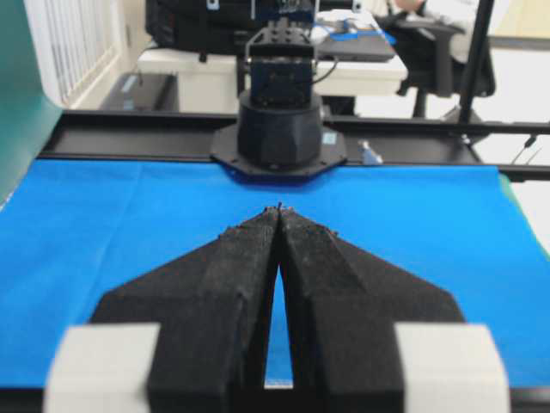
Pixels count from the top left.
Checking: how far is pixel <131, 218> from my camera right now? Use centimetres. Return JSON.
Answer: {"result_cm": 68.6}
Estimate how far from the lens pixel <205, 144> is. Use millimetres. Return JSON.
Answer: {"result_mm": 876}
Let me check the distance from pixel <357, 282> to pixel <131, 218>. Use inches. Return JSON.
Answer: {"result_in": 24.5}
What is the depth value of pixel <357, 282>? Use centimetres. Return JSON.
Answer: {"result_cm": 9.0}
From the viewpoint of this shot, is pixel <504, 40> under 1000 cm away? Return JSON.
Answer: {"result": true}
